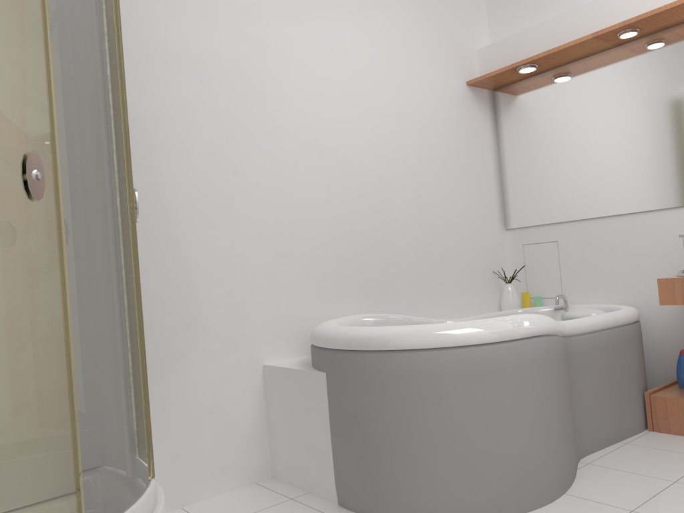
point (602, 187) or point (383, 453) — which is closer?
point (383, 453)

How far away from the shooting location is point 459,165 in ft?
11.5

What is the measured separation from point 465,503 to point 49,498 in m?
1.27

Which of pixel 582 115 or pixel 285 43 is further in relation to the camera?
pixel 582 115

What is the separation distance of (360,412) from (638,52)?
93.7 inches

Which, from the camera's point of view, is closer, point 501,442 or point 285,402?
point 501,442

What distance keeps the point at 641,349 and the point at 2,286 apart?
8.85 feet

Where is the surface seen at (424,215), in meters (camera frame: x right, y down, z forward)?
(0.46, -0.23, 3.27)

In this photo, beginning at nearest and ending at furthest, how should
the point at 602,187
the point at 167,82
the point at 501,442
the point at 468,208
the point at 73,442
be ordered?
the point at 73,442 → the point at 501,442 → the point at 167,82 → the point at 602,187 → the point at 468,208

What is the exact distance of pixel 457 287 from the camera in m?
3.40

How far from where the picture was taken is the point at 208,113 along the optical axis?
2.49m

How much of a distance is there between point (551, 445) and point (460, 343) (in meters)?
0.52

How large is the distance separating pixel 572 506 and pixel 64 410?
1641 mm

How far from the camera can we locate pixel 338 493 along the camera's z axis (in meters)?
2.18

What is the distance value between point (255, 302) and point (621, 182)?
204 cm

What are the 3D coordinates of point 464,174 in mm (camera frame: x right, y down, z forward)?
(728, -486, 3518)

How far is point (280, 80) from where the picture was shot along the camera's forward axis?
2.74 meters

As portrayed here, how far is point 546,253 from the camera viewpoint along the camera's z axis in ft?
11.6

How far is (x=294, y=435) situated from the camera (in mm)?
2400

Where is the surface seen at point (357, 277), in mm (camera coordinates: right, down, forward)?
(74, 104, 2936)

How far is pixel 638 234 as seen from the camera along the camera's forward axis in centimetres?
311

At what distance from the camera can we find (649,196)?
10.00 feet

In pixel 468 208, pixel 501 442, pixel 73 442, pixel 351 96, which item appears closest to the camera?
pixel 73 442
